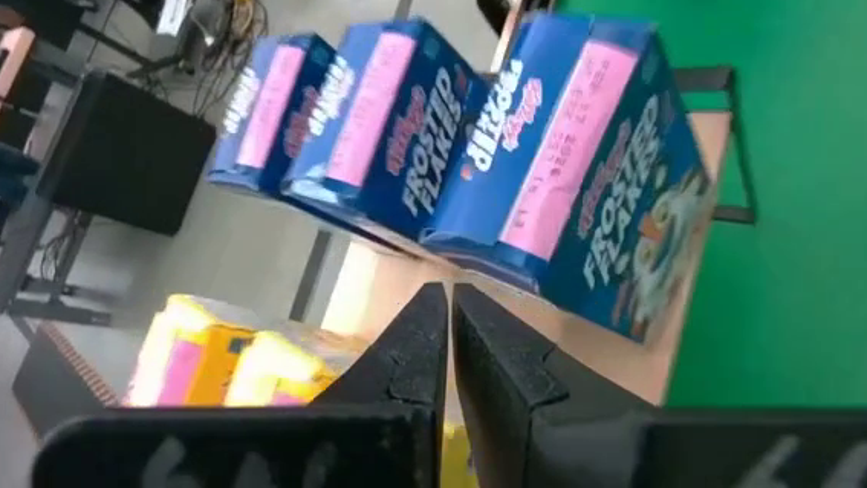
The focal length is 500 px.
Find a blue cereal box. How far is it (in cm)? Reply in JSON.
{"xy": [574, 205], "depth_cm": 12.2}
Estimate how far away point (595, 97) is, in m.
0.12
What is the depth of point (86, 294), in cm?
286.0
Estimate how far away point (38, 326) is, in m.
3.20
